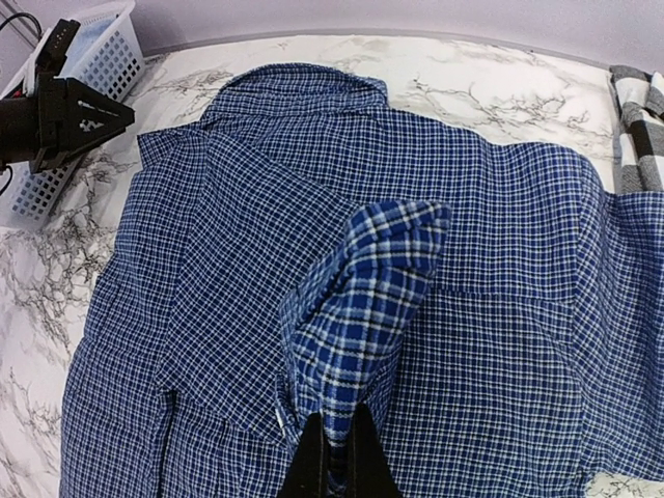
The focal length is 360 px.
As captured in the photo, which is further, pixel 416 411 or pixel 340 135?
pixel 340 135

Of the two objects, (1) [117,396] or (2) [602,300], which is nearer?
(2) [602,300]

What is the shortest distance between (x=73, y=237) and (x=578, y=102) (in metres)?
0.55

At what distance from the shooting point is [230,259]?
0.26 meters

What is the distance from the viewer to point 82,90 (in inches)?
9.54

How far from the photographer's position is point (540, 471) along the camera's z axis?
0.549 feet

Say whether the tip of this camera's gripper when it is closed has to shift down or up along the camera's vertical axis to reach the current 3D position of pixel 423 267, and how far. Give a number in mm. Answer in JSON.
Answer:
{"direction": "up", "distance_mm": 47}

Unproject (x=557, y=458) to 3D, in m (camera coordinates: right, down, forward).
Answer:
(0.150, 0.136, 0.167)

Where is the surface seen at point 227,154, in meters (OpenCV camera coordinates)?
(-0.081, -0.078, 0.290)

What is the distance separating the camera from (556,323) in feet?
0.66

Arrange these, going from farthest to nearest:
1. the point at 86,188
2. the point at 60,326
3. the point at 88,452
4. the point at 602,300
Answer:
the point at 86,188, the point at 60,326, the point at 88,452, the point at 602,300

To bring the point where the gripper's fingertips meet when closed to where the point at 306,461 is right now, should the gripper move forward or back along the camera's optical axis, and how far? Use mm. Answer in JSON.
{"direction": "back", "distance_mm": 25}

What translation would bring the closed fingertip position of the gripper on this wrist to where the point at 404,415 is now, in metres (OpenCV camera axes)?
(0.049, 0.054, 0.109)

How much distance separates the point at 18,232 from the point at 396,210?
1.817 ft

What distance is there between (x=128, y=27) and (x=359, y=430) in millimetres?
490

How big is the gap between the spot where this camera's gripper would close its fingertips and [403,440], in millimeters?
134

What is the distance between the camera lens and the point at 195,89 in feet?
1.24

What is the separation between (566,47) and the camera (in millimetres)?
293

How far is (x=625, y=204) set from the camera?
0.19m

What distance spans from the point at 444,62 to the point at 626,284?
0.26 meters

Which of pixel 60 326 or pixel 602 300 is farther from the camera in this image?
pixel 60 326

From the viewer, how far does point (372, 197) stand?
0.881ft

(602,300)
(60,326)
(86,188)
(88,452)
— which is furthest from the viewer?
(86,188)

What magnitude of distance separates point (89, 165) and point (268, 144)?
0.27m

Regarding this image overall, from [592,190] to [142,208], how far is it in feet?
1.18

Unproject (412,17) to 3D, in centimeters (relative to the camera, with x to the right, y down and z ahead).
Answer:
(10.1, -26.0, 34.1)

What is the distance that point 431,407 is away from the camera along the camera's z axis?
202 mm
